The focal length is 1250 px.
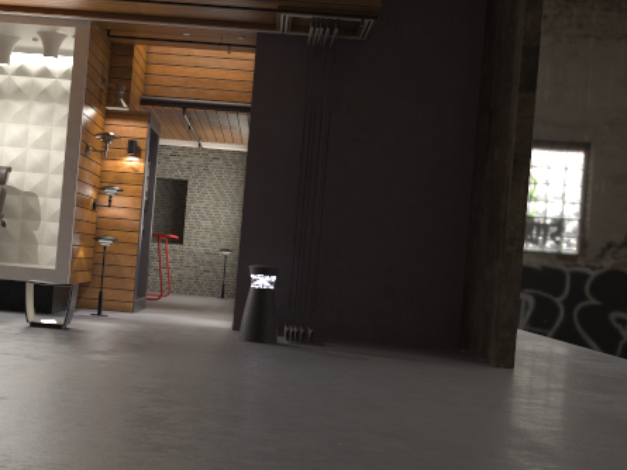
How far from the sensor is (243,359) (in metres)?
9.15

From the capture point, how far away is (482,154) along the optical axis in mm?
12214

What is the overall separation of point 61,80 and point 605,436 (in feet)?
30.2

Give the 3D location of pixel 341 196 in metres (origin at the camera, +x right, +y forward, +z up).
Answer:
(0.28, 12.65, 0.39)

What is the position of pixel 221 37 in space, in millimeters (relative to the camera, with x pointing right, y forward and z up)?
(-976, 13275, 2109)

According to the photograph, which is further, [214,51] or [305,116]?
[214,51]

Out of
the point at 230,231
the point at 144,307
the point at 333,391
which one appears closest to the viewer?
the point at 333,391

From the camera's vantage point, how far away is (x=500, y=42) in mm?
11736

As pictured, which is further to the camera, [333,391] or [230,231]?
[230,231]

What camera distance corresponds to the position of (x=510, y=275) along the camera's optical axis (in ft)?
35.1

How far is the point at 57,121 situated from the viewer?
554 inches

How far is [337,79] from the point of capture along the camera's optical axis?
12.7 meters

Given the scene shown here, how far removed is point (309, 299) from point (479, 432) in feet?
21.4

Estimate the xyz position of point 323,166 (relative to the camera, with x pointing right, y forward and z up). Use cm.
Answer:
(9, 1186, 64)

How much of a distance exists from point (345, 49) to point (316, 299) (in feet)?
8.29

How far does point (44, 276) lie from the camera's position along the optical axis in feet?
40.6

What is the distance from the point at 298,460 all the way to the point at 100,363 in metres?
3.34

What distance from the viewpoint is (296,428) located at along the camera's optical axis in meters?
5.67

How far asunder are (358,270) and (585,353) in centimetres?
299

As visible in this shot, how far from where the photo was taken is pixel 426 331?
12.7m

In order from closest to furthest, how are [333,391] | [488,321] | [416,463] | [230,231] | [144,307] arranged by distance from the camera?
[416,463] → [333,391] → [488,321] → [144,307] → [230,231]

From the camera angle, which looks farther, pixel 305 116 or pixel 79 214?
pixel 79 214

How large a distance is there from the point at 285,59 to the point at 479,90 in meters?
1.96
